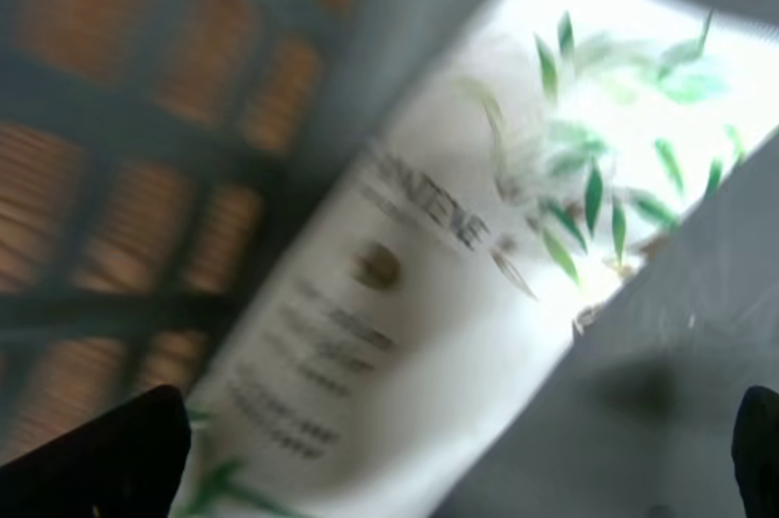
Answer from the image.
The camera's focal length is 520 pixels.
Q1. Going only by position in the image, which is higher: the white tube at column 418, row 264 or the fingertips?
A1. the white tube at column 418, row 264

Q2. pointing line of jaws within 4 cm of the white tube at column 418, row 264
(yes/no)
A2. yes

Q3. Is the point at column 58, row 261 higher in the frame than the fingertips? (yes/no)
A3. yes

